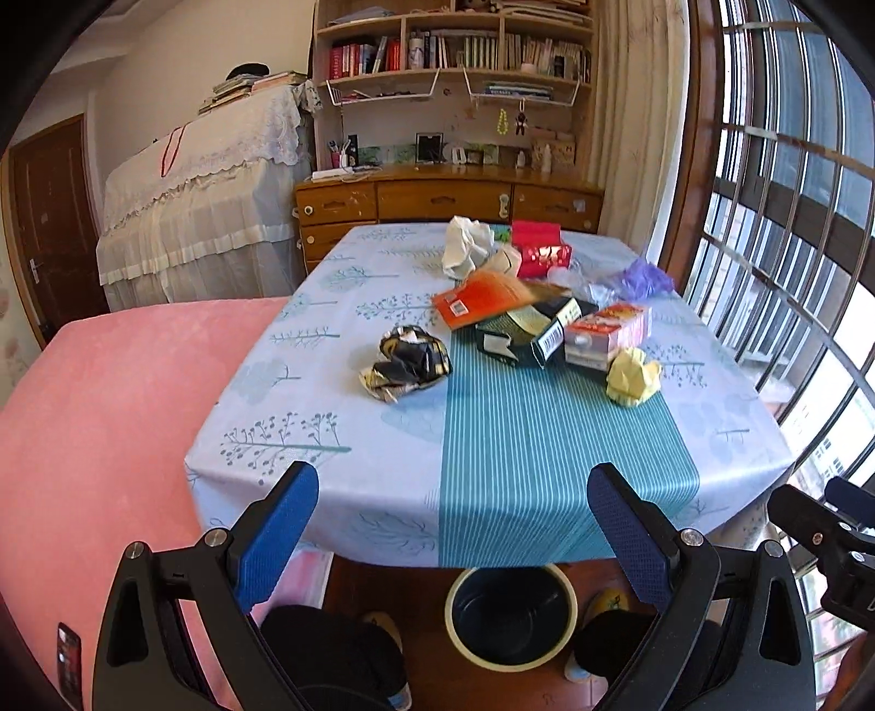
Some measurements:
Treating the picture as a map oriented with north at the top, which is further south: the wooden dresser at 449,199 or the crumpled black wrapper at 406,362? the crumpled black wrapper
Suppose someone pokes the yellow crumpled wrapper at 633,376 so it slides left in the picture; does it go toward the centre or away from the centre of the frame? toward the centre
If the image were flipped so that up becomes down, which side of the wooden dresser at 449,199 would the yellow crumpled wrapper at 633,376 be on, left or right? right
